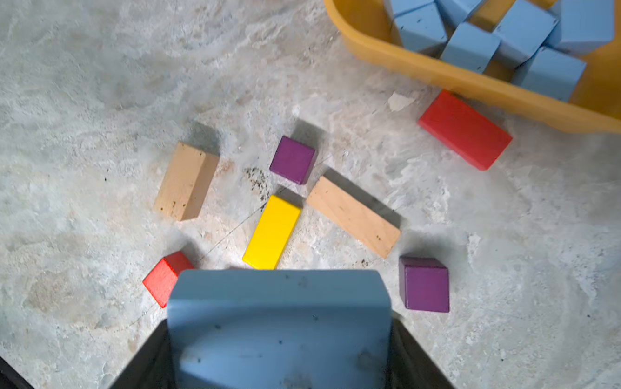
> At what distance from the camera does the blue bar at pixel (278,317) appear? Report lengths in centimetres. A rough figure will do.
About 8cm.
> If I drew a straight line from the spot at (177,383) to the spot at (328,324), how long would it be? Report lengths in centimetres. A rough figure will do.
The distance is about 4cm.
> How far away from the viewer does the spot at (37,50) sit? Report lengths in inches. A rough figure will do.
Roughly 12in.
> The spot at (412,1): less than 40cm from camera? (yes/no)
Yes.
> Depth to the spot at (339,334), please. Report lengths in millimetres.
88mm.
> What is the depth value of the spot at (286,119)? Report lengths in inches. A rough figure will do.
11in, roughly.
